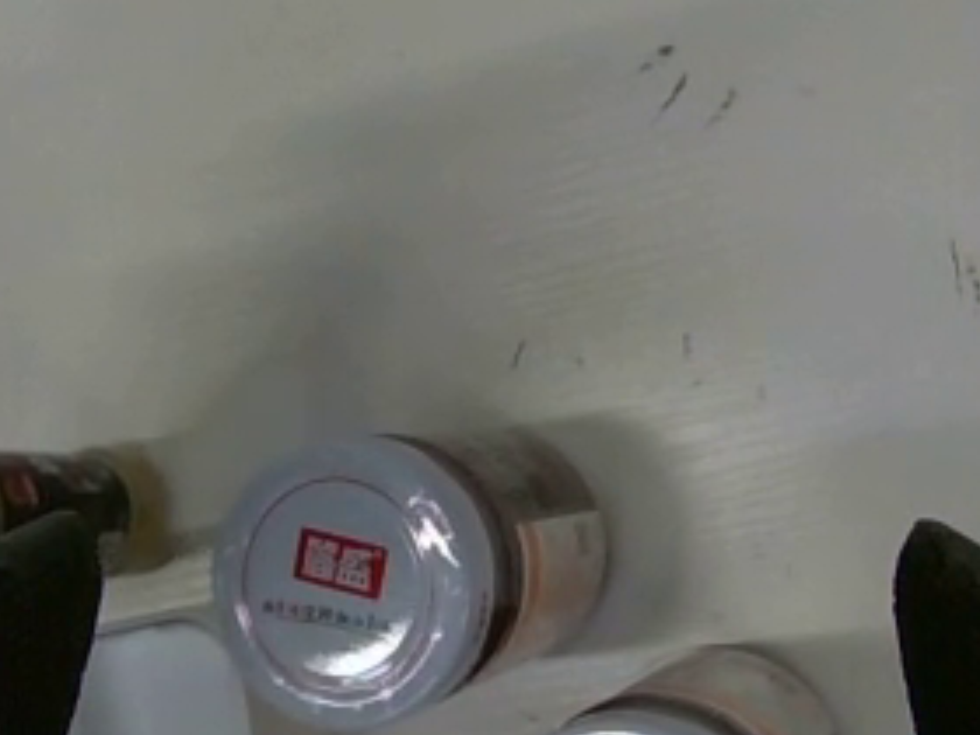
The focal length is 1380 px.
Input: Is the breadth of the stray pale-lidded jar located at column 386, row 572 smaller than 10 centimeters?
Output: yes
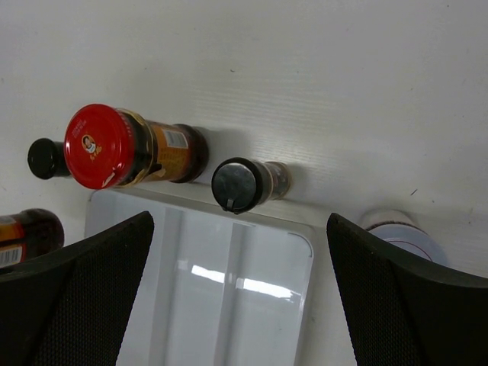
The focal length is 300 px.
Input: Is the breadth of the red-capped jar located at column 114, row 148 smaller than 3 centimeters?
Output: no
